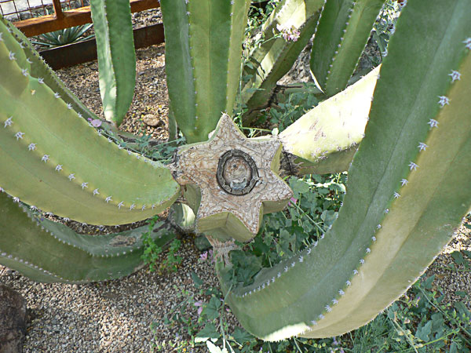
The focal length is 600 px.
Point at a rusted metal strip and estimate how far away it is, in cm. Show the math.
Pixel: (91, 47)
Edges: (45, 60), (162, 33)
Size in pixels = sqrt((162 - 45)^2 + (60 - 33)^2) = 120 px
Physical size ≈ 42.0 cm
Distance = focal length * physical size / size in pixels = 600 * 42.0 / 120 = 210.0 cm
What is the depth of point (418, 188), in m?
0.902
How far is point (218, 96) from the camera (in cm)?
129.2
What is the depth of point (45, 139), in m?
0.952
